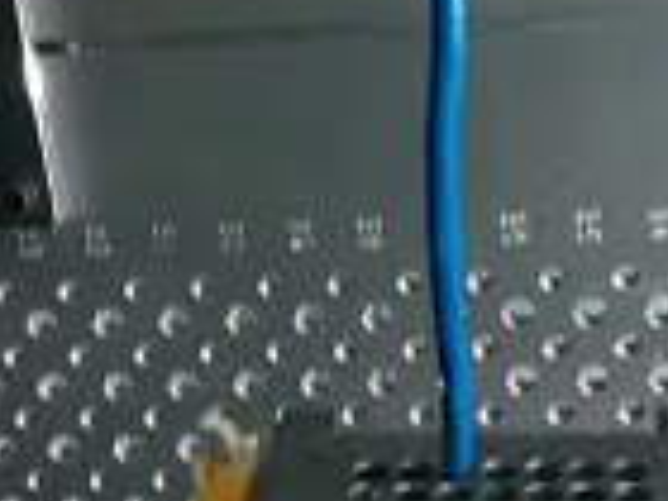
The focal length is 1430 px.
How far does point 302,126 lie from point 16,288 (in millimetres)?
100

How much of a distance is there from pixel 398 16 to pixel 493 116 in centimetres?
3.6

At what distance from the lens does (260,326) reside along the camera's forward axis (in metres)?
0.413

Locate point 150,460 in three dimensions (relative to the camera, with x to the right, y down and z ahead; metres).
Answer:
(-0.054, 0.063, 0.433)

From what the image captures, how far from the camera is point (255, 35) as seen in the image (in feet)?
1.277

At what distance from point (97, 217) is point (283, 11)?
3.19 inches

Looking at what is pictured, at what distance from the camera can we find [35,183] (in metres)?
0.410

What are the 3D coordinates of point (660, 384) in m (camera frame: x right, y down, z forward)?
(0.091, 0.037, 0.393)

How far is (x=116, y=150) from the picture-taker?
40.8 cm

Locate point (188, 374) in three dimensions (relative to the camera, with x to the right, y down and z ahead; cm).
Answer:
(-4.2, 3.6, 42.3)

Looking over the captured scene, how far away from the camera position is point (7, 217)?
1.350 ft

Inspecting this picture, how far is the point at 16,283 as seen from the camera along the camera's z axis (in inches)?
16.79

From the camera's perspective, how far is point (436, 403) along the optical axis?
40.8 centimetres

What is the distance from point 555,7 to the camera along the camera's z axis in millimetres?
369

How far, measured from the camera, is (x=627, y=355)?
39.1 cm
